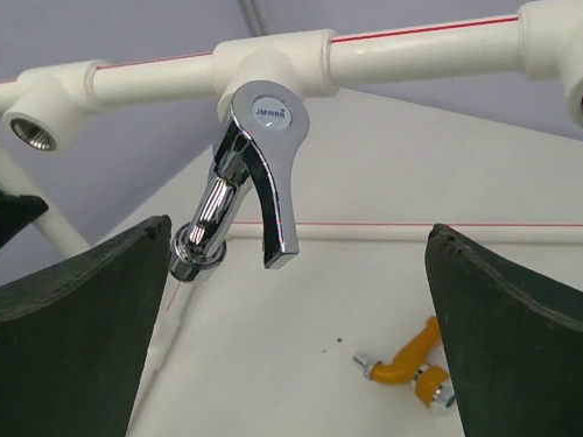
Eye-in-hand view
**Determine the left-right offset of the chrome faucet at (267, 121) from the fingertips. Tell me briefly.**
Best guess: 1.0 centimetres left.

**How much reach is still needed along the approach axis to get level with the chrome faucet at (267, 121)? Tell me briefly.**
3.5 centimetres from the fingertips.

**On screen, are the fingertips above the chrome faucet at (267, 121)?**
No.

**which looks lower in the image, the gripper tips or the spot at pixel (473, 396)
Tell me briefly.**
The spot at pixel (473, 396) is lower in the image.

